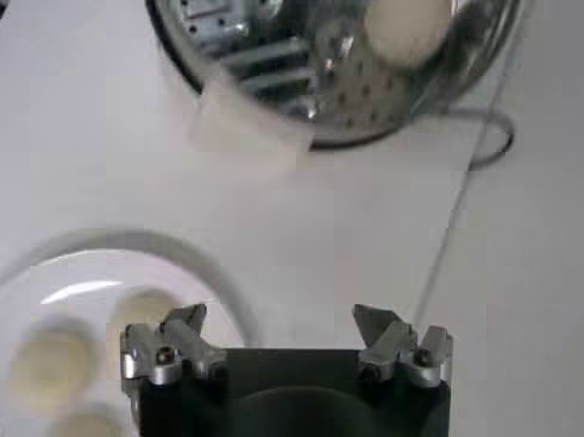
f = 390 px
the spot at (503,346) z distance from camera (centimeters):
55.2
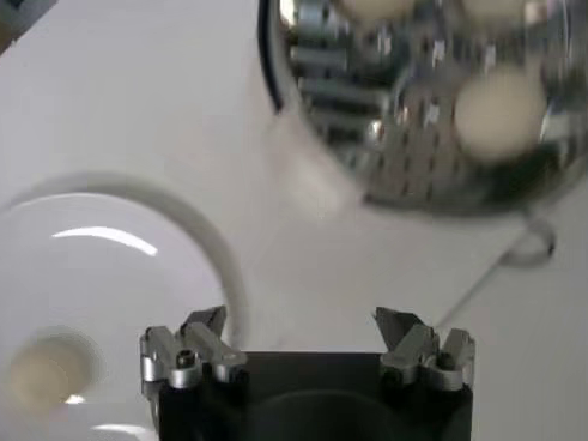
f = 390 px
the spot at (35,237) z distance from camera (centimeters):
42.0
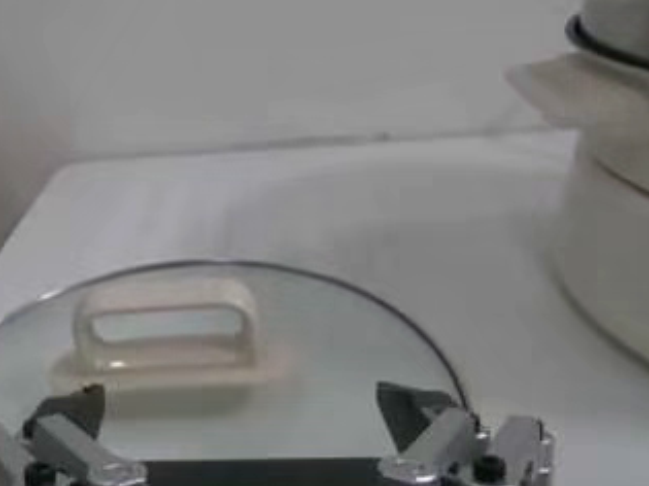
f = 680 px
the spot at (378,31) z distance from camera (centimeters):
63.5
